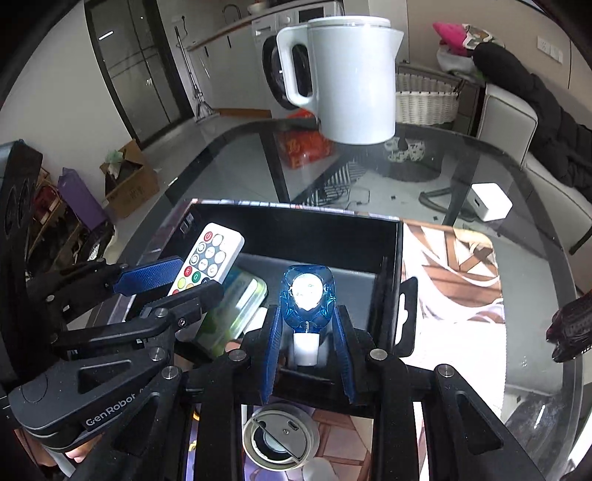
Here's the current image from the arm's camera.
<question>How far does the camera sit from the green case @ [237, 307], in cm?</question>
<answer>The depth is 17.5 cm.</answer>
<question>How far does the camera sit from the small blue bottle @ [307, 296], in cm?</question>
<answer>The depth is 11.6 cm.</answer>
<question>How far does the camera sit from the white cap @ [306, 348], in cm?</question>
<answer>The depth is 11.7 cm.</answer>
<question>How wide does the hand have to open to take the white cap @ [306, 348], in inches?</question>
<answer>roughly 0.5 in</answer>
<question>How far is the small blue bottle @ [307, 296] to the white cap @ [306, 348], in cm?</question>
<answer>Somewhere around 3.0 cm.</answer>
